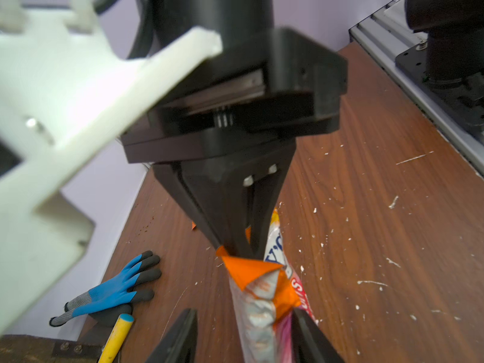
lateral correction for the orange candy bag located at (260, 308)	Right: 1 centimeter.
